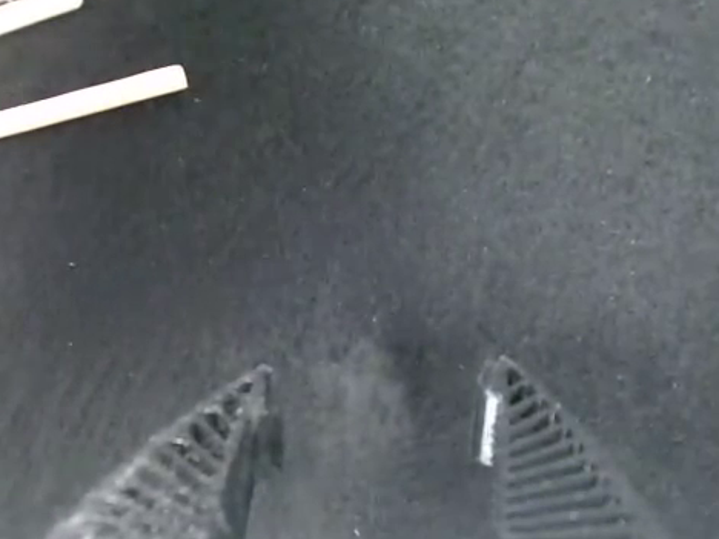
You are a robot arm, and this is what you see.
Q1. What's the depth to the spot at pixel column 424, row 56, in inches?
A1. 6.8

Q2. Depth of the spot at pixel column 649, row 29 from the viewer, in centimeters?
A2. 17.2

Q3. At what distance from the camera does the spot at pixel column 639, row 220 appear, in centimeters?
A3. 16.5

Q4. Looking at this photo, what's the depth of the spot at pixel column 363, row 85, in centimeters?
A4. 17.2

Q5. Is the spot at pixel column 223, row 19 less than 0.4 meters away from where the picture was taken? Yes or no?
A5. Yes.

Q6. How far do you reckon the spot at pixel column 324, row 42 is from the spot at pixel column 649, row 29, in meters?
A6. 0.077

